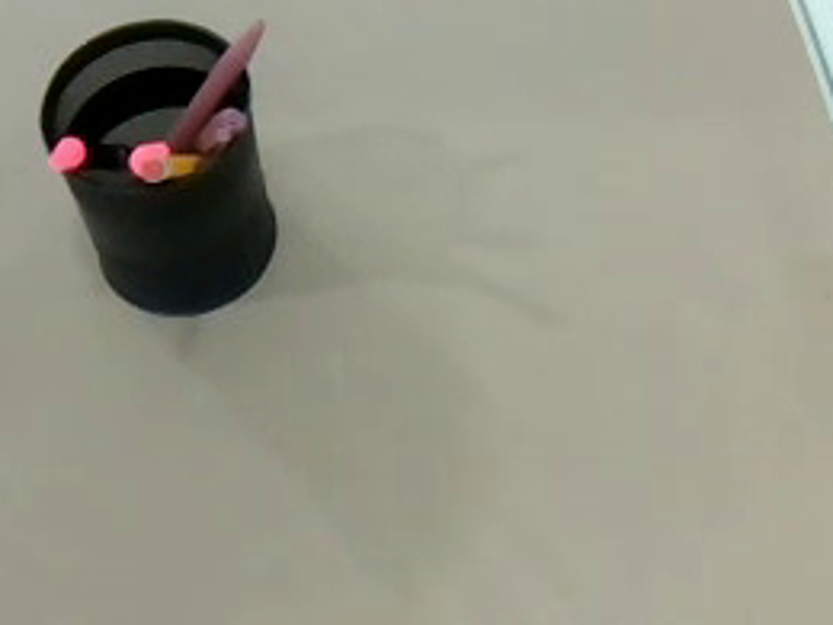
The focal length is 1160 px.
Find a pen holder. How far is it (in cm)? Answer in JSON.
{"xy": [187, 245], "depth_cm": 46.0}
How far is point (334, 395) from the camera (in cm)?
48.7
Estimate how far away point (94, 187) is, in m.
0.427
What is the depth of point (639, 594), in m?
0.440
